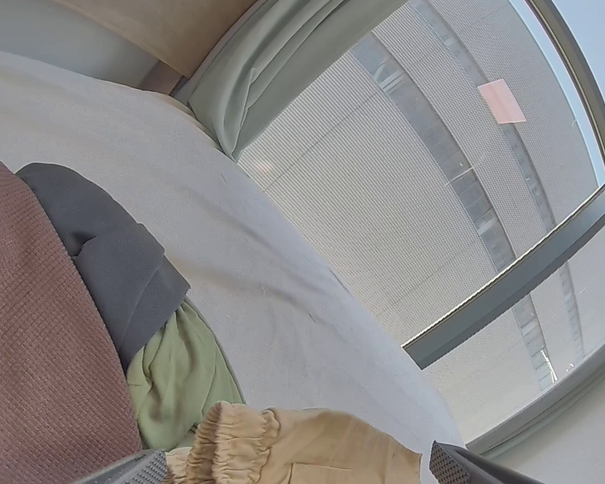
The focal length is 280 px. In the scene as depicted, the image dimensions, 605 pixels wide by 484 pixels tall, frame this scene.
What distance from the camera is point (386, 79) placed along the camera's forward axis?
1056 mm

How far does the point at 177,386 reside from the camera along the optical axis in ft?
0.464

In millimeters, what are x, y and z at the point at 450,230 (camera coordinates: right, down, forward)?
(669, -75, 1225)

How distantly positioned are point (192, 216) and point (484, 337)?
5.119ft

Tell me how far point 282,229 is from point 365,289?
630mm

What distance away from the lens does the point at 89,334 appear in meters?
0.109

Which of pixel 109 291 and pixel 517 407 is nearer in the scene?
pixel 109 291

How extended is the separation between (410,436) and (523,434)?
1699mm

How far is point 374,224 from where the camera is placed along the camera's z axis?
1.201 meters

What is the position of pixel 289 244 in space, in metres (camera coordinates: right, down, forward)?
(-0.033, 0.006, 0.759)

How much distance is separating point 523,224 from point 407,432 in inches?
49.90

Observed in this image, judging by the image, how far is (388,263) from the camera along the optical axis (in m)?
1.252

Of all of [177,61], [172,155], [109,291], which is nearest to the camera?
[109,291]

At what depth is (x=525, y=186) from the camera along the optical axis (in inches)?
46.62

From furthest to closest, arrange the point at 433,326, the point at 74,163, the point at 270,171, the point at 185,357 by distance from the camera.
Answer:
the point at 433,326, the point at 270,171, the point at 74,163, the point at 185,357

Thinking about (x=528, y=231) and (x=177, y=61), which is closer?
(x=177, y=61)

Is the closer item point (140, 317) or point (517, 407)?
point (140, 317)

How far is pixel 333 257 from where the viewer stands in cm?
122.8

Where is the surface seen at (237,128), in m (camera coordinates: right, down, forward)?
(-0.213, -0.387, 0.941)

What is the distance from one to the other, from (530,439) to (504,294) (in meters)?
1.146

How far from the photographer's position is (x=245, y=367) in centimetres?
24.6

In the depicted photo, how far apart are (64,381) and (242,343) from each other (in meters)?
0.196

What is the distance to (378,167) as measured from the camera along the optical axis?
114.3 cm
